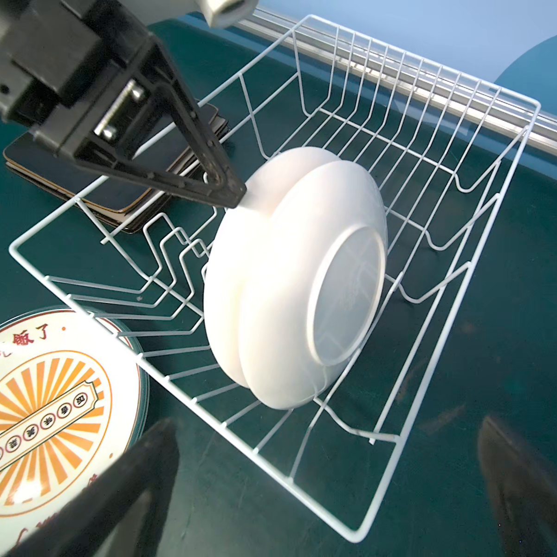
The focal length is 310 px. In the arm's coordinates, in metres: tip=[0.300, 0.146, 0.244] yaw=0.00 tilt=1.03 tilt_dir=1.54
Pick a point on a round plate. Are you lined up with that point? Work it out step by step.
Round plate: pixel (29, 416)
Where the gripper would land if lowered vertically: (311, 461)
Error right in the image: about -0.267 m
Error up in the image: about 0.031 m
Image right, in the arm's axes = (cos(yaw), sin(yaw)) = (cos(0.00), sin(0.00)) = (1.000, 0.000)
Image up, in the arm's axes = (-sin(yaw), cos(yaw)) = (0.000, 1.000)
Move = error right * image right + error up * image up = -0.267 * (1.000, 0.000) + 0.031 * (0.000, 1.000) = (-0.267, 0.031) m
Target = tip + move = (0.300, 0.146) + (-0.267, 0.031) = (0.033, 0.177) m
Length of the move = sqrt((-0.267)^2 + 0.031^2) = 0.269 m
Lined up (within 0.02 m)? 0.269 >= 0.02, so no
